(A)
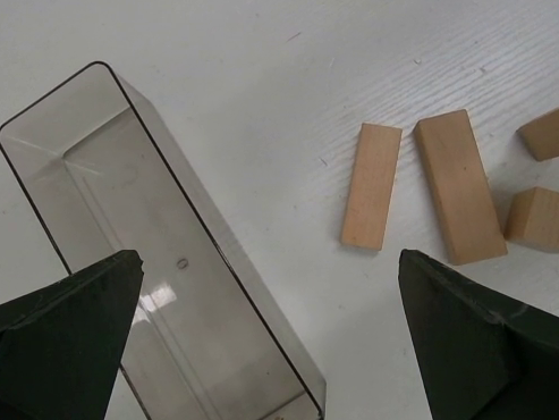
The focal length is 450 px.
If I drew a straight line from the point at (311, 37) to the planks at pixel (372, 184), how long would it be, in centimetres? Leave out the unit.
10.9

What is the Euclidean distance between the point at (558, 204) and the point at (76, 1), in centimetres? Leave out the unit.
34.3

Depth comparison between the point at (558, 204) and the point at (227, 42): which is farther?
point at (227, 42)

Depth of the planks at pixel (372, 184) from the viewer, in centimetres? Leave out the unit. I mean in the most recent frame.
26.5

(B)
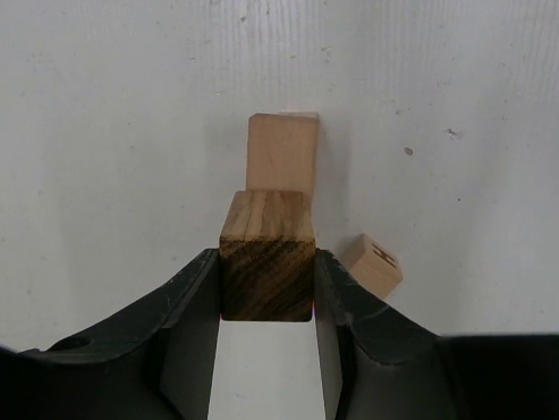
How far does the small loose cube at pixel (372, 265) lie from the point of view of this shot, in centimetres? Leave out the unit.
26.7

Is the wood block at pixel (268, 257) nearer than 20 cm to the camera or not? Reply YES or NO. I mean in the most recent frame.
YES.

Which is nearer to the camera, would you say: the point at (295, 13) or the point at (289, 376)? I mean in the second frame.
point at (295, 13)

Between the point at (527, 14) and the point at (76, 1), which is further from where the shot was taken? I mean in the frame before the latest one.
point at (76, 1)

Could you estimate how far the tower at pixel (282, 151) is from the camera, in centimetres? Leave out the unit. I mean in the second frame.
19.0

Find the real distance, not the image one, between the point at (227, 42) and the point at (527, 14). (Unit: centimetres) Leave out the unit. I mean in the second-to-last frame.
19.5

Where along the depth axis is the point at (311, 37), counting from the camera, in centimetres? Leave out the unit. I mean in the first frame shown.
29.4

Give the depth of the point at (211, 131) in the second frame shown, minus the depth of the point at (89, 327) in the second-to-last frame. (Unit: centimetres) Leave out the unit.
16.9

